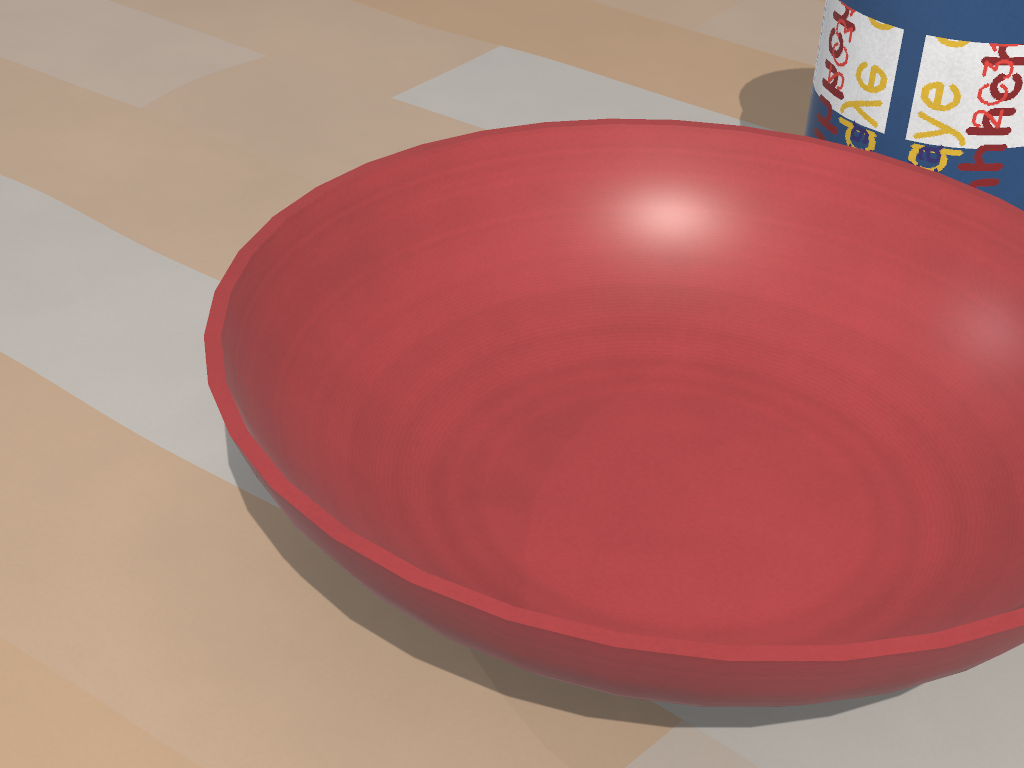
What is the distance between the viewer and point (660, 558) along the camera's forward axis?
0.934 ft

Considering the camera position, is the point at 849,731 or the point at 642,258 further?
the point at 642,258

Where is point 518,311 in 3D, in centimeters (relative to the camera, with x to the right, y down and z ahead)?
(0.1, -1.6, 33.9)

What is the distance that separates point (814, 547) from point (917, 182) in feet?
0.305

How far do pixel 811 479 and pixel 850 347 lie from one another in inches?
1.60

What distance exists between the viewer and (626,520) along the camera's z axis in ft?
0.963

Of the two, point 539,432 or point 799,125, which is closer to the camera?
point 539,432

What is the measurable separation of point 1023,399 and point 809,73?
21.9 cm

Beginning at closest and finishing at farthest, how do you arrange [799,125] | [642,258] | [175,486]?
[175,486], [642,258], [799,125]

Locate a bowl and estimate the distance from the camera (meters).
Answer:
(649, 404), 0.327 meters

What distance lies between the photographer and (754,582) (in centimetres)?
28.0

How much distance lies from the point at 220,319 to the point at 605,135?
0.116 m

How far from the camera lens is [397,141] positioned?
44.1 cm

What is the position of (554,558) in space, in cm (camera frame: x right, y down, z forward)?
(0.8, 3.3, 28.3)

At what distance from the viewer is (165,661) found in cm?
26.3

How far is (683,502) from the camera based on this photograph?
0.299 m

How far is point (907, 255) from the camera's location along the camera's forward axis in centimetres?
33.4

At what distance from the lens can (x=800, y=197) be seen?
34.6 centimetres
